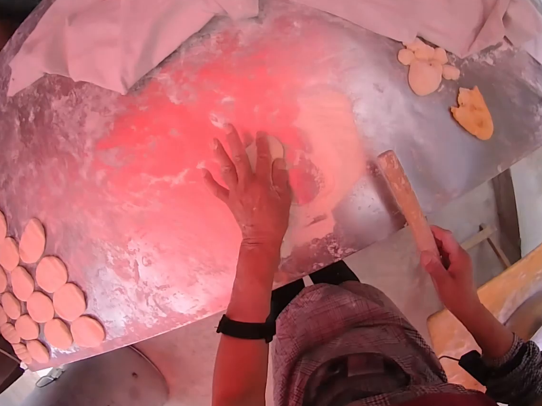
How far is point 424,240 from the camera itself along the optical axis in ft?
1.170

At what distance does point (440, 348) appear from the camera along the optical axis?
0.763m

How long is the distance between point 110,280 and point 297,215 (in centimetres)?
38.7

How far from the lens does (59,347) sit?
58.6 cm

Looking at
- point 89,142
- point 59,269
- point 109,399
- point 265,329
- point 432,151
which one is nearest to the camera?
point 265,329

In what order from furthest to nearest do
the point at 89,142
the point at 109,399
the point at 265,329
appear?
the point at 109,399, the point at 89,142, the point at 265,329

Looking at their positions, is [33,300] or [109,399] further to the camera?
[109,399]

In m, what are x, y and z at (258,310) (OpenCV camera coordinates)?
(-0.015, 0.131, 0.339)

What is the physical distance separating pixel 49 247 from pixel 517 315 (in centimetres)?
137.6

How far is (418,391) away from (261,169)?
337mm

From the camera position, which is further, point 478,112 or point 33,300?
point 33,300

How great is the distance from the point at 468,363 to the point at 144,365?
1.824m

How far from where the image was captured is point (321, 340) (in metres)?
0.587

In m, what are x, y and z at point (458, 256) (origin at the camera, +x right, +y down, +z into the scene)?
(0.248, 0.068, 0.323)

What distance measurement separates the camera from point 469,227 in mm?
1086

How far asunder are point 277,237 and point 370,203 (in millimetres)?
157

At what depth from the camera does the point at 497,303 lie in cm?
67.9

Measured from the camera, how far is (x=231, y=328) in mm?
333

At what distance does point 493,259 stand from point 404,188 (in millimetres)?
1197

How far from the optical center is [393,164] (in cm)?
34.0

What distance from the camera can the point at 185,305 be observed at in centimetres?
48.8

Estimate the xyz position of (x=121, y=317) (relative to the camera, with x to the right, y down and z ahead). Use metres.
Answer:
(-0.313, 0.234, 0.517)

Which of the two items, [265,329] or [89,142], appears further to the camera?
[89,142]
